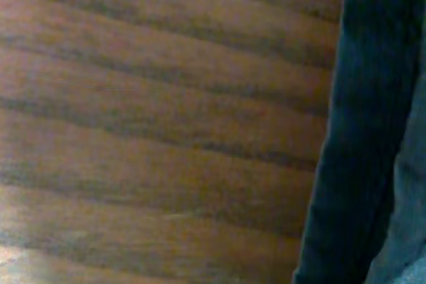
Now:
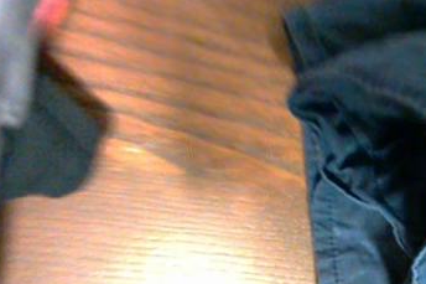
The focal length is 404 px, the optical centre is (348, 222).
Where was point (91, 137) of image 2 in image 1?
out of view
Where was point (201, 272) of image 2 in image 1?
out of view
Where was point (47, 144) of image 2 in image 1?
out of view
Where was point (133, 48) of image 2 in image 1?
out of view
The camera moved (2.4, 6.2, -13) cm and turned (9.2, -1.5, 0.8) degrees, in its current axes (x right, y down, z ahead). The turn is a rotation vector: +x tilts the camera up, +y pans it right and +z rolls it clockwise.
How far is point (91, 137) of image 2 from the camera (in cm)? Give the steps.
In image 1: out of view, so can't triangulate
Depth ≈ 18.2 cm
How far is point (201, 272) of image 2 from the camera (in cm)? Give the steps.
In image 1: out of view, so can't triangulate
Depth ≈ 21.2 cm
